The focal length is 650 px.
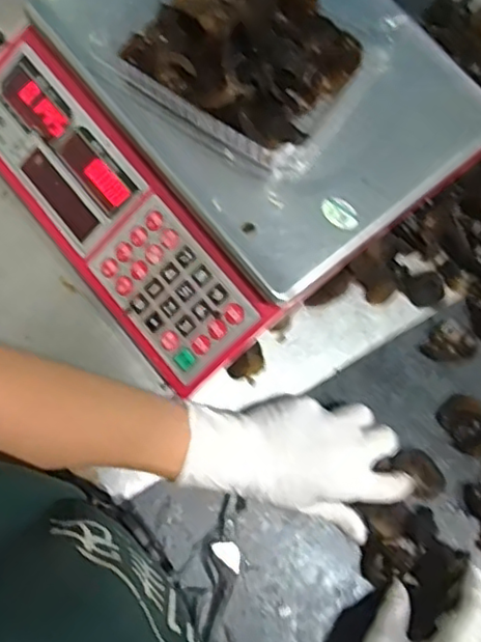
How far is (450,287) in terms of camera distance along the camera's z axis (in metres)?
0.547

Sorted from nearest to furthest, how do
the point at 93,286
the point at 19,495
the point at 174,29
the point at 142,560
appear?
the point at 19,495
the point at 142,560
the point at 174,29
the point at 93,286

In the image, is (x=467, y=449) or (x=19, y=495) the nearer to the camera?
(x=19, y=495)

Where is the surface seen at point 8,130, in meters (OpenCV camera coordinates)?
(-0.182, -0.150, 0.503)

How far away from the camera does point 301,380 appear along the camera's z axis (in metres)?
0.528

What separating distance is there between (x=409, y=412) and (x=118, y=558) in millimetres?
272

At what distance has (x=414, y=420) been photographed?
20.58 inches

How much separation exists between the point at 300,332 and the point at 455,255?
5.65 inches

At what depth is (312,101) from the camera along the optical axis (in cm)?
44.5

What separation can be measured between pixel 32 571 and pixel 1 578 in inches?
0.86

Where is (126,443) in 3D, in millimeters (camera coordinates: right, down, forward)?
(-69, 74, 400)

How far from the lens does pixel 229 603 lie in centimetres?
48.4

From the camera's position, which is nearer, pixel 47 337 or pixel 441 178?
pixel 441 178

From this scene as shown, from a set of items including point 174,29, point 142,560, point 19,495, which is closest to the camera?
point 19,495

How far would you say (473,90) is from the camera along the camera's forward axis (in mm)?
469

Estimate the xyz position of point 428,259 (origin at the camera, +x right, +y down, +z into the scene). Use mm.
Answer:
(156, -51, 545)

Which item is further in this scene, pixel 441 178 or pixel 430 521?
pixel 430 521

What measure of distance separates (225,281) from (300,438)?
0.395ft

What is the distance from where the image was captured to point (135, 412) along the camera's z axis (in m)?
0.399

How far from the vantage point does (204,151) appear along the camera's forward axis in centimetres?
44.3

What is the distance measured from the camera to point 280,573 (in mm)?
490

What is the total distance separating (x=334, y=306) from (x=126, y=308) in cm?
17.9

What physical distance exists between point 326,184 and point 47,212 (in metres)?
0.217
